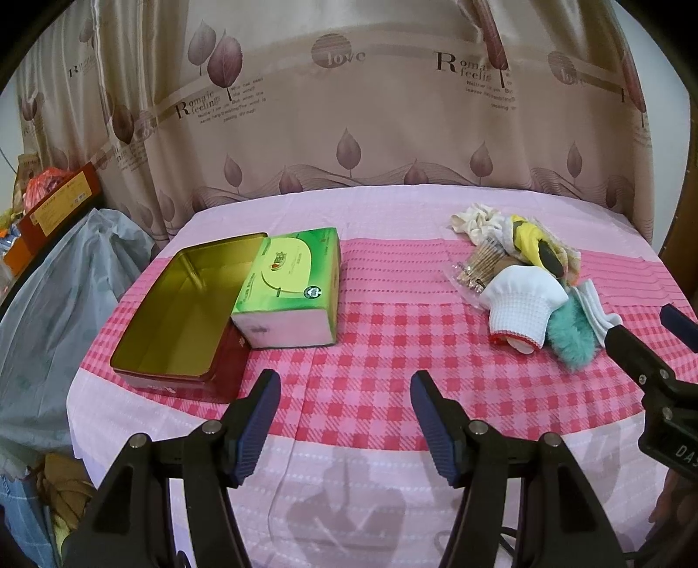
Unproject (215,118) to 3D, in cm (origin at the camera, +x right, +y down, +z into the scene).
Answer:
(-29.3, -41.5, 45.3)

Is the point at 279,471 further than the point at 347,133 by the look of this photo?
No

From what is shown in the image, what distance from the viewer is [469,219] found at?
0.362 meters

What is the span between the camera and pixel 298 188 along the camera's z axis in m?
0.582

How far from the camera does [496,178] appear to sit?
0.463m

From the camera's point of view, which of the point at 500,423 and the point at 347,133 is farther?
the point at 347,133

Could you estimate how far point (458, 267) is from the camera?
0.323 metres

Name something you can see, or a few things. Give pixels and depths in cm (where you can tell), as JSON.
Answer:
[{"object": "green tissue box", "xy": [290, 289], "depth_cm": 24.2}, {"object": "white knit cap", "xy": [521, 306], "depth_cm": 21.8}, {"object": "grey plastic bag", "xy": [57, 315]}, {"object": "teal fluffy scrunchie", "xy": [569, 339], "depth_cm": 19.0}, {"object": "open gold-lined tin", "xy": [175, 315], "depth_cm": 34.2}]

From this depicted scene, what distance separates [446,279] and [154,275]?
52.6 cm

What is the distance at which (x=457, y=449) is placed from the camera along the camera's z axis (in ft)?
0.214

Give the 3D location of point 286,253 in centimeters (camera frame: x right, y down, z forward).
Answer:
(-6.3, -5.1, 28.4)

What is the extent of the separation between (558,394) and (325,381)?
0.229 metres

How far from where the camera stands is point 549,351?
0.217 metres

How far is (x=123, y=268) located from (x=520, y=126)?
1.184 m

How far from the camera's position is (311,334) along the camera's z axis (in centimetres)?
25.5

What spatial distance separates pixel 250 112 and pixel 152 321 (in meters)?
0.460

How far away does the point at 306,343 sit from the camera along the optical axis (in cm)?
26.5

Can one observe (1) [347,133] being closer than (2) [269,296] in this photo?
No
